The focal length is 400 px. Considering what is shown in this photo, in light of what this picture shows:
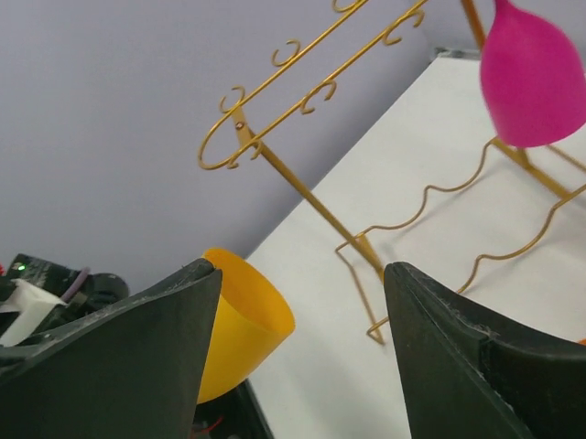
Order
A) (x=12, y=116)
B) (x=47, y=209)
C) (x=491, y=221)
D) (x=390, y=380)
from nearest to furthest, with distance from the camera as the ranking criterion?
(x=390, y=380)
(x=491, y=221)
(x=12, y=116)
(x=47, y=209)

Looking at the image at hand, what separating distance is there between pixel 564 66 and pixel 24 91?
2.301 feet

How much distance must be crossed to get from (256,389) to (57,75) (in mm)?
576

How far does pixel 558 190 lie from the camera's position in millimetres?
488

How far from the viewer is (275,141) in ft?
2.668

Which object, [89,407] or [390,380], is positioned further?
[390,380]

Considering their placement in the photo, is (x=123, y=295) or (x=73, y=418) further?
(x=123, y=295)

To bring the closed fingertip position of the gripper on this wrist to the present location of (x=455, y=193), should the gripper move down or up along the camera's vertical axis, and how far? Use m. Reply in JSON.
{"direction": "up", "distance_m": 0.057}

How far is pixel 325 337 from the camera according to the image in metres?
0.588

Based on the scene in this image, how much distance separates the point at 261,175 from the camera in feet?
2.730

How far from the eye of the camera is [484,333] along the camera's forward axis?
7.5 cm

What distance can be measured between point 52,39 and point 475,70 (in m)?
0.714

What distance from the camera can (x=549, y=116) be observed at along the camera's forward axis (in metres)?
0.315

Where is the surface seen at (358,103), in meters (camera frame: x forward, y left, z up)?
(0.853, -0.143, 0.252)

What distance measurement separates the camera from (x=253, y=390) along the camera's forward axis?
2.030ft

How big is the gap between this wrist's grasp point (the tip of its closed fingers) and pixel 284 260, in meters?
0.604

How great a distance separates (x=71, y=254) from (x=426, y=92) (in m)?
0.751

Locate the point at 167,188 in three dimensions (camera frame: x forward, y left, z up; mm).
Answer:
(765, 240, 59)

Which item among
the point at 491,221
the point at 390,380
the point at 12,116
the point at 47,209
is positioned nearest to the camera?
the point at 390,380

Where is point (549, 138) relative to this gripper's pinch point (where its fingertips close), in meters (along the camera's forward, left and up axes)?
(0.178, -0.217, 0.087)

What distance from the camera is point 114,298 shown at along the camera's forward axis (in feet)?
1.356

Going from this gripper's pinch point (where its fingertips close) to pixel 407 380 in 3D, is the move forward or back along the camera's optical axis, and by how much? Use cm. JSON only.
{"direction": "back", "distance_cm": 3.2}

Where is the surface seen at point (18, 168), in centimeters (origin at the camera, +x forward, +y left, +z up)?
(65.2, 44.4, 8.3)

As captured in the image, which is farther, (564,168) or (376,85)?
(376,85)

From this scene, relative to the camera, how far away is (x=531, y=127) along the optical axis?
0.327 meters

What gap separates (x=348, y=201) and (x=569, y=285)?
1.272 ft

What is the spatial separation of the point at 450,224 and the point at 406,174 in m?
0.146
